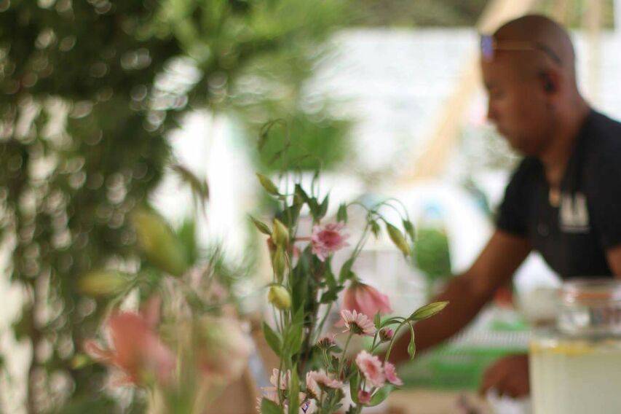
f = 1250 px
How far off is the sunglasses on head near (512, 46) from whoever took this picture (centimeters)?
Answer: 187.1
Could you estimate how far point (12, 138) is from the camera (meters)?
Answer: 2.223
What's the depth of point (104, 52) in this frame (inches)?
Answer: 89.0
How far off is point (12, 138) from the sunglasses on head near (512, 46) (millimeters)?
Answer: 914
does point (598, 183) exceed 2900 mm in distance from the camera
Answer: No
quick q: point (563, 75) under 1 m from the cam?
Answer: No
